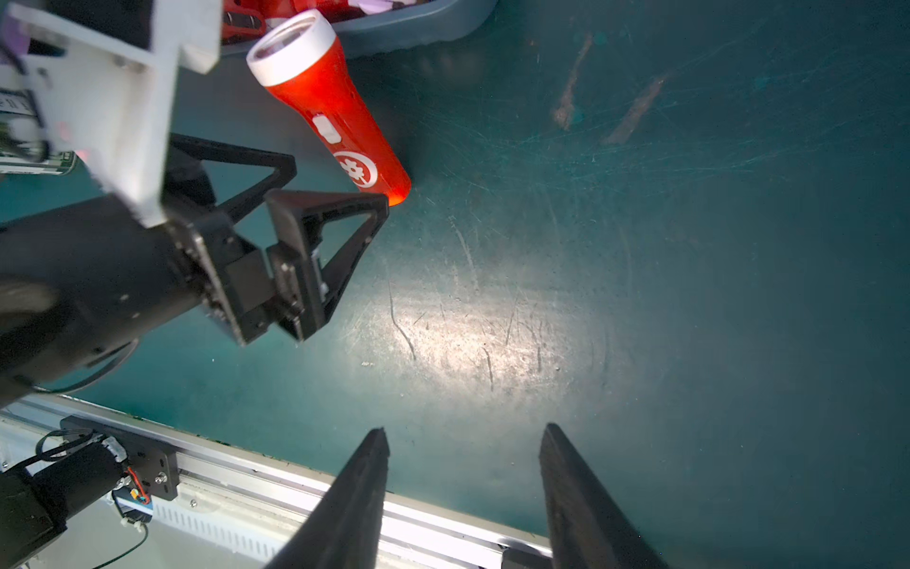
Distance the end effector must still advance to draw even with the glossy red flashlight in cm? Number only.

12.1

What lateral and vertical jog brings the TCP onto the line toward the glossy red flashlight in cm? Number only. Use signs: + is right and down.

-8.4, -10.5

